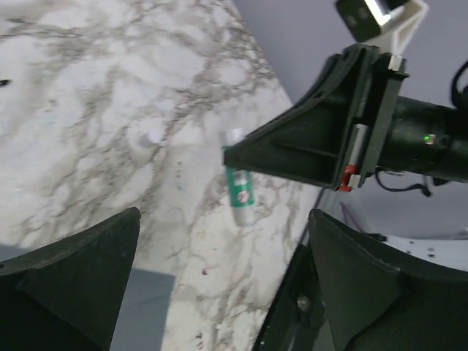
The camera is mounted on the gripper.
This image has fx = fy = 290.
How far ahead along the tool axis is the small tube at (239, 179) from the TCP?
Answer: I'd say 0.058 metres.
